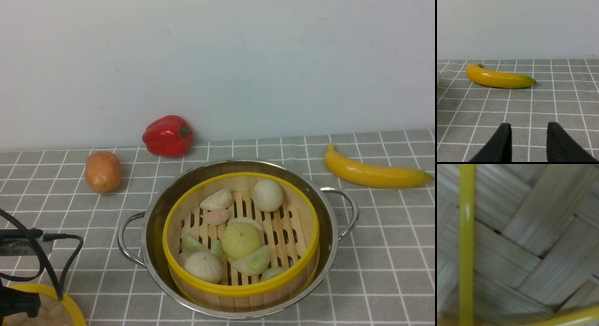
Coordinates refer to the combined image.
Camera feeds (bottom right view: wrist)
**Question:** Along the viewing direction, how far away is the spot at (588,181)? Give it in m. Just the number.
**Answer:** 0.109

**Question:** Length of the straight line joining the spot at (541,194) and the spot at (542,209)? Give it in m. Just the number.
**Answer:** 0.005

**Question:** What's the camera's distance to the spot at (592,164)? Give it in m. Just the number.
**Answer:** 0.106

**Question:** Guess how far the spot at (489,196) is from the lens. Give it in m. Just the number.
**Answer:** 0.111

**Question:** Depth of the spot at (588,205) from the viewer? Give it in m. Just the number.
**Answer:** 0.111

**Question:** Compute the depth of the spot at (542,209) in camera coordinates. Give it in m. Just the number.
**Answer:** 0.113

